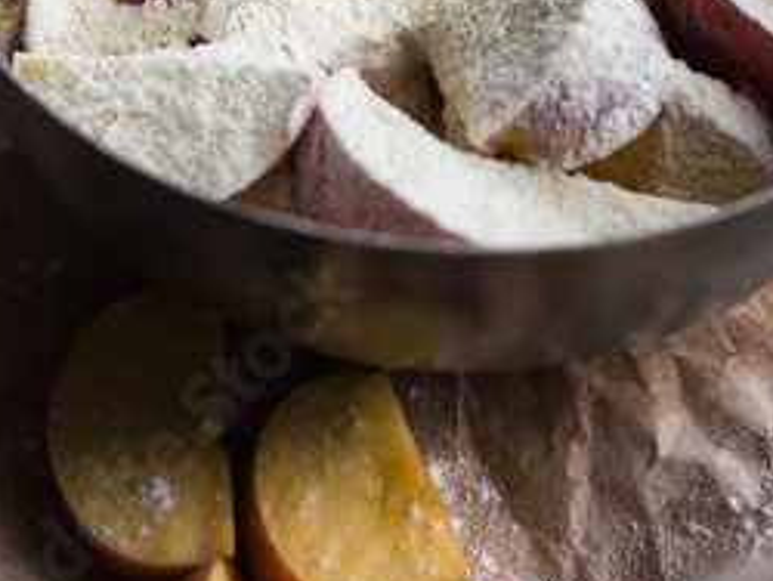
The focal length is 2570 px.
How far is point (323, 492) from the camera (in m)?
0.484
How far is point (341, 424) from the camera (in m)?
0.495
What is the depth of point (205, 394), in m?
0.504
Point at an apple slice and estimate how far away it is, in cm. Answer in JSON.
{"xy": [452, 183], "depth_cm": 47.1}
